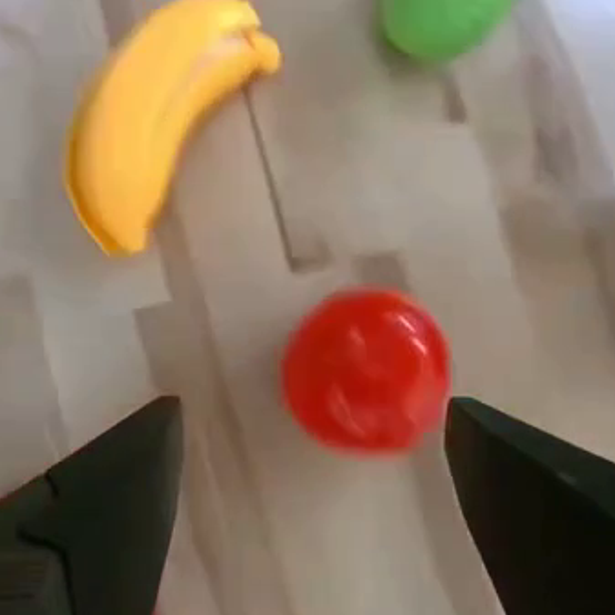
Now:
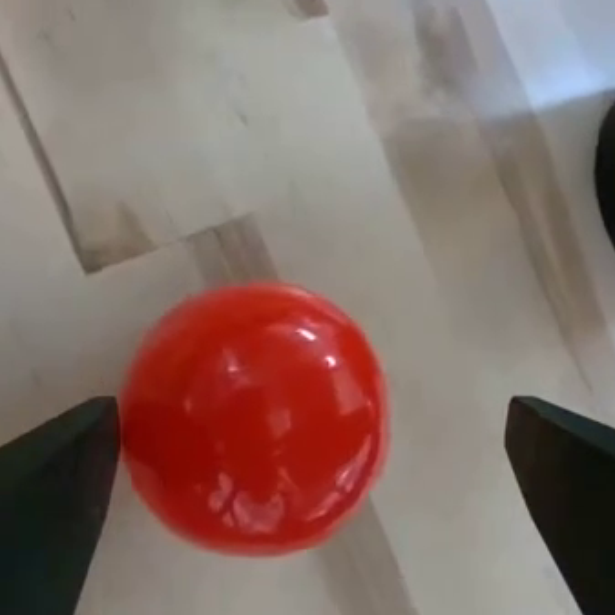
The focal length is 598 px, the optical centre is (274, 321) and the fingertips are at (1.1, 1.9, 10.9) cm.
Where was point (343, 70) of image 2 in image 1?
[476, 160]
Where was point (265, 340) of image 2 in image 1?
[378, 322]
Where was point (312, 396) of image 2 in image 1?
[400, 361]
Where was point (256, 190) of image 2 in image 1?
[405, 237]
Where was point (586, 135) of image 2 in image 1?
out of view
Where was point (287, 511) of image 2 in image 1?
[376, 428]
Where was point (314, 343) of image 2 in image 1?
[408, 329]
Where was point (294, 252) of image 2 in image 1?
[427, 282]
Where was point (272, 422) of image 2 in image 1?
[374, 372]
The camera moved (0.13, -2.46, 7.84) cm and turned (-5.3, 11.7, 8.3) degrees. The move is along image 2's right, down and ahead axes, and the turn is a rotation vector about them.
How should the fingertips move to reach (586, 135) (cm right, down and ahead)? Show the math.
Same point in image 1: out of view, so can't triangulate
Depth ≈ 19.6 cm
Right of the camera ≈ 10.4 cm
Down from the camera ≈ -6.1 cm
Offset = (right, down, depth) - fingertips = (10.4, -6.1, 19.6) - (1.1, 1.9, 10.9) = (9.3, -8.0, 8.7) cm
Would the fingertips close on that exact spot? no
